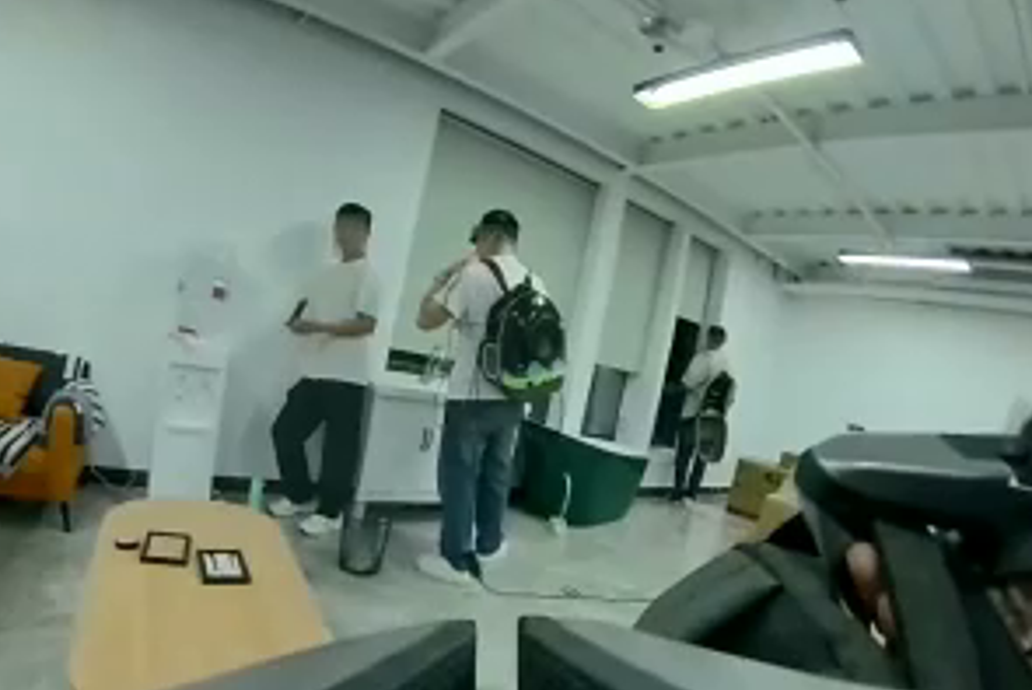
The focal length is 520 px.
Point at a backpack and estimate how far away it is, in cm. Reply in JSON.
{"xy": [522, 341], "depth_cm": 184.8}
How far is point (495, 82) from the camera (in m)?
2.983
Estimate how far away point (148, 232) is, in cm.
222.9
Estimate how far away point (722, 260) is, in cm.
481.3
